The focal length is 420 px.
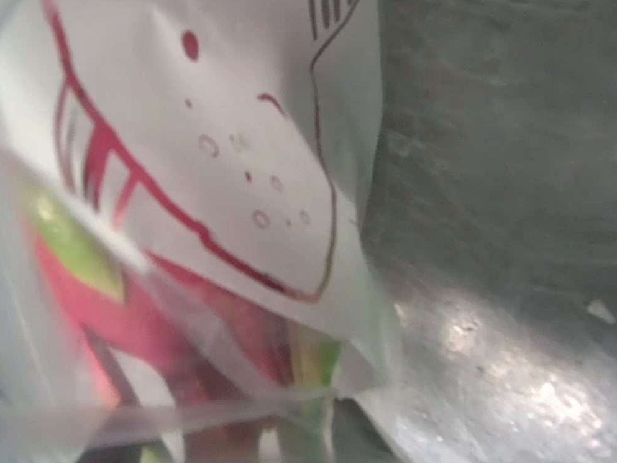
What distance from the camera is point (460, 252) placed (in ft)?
0.44

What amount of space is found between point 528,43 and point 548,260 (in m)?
0.05

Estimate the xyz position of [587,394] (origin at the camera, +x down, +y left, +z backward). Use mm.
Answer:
(38, -69, -130)

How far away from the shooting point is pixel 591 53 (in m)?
0.11

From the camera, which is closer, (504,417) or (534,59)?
(534,59)

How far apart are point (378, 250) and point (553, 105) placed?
0.06 metres

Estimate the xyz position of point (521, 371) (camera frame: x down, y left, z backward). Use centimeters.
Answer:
(3.5, -5.6, -13.6)

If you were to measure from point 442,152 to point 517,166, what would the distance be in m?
0.02

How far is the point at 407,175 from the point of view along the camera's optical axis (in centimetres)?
13.5

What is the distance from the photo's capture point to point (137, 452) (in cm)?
8.6

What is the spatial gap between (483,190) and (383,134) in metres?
0.03

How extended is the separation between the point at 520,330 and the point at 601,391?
0.02 meters

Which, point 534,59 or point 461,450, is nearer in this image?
point 534,59

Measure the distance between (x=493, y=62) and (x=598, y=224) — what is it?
4.5cm

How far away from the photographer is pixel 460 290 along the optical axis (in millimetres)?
137

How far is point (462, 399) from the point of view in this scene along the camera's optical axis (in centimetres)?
14.5

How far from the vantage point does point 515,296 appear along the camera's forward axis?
0.13 metres

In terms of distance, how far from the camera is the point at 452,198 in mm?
132

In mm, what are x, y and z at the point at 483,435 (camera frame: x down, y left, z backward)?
(56, -49, -145)

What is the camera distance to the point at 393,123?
132 mm
